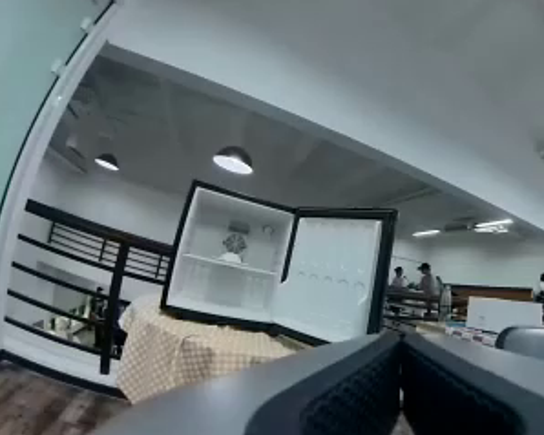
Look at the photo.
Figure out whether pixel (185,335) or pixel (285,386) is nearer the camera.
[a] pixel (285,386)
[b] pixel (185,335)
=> [a]
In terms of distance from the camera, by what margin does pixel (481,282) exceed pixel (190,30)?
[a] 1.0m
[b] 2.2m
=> [b]
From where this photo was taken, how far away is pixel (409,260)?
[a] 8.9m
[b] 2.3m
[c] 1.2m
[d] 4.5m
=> [d]
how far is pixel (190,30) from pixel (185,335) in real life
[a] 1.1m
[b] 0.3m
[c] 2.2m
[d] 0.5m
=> [c]
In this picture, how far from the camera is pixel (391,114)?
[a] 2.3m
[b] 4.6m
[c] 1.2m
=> [a]
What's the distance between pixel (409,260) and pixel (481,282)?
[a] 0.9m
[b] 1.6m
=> [b]
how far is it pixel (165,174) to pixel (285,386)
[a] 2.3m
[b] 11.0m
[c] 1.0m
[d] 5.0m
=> [d]
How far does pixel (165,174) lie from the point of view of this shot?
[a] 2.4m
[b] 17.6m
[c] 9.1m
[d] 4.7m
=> [d]
